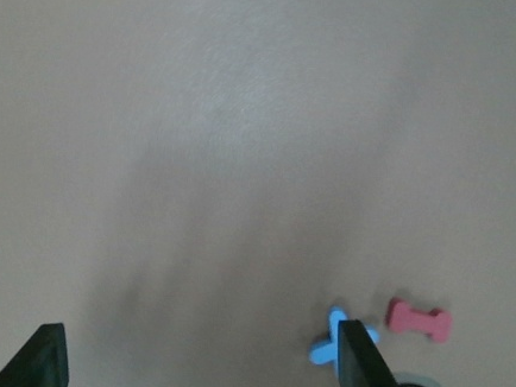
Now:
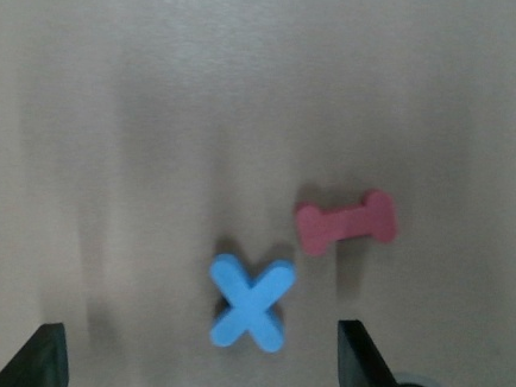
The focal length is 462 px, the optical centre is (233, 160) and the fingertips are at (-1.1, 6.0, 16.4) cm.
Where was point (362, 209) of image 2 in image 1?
[431, 318]
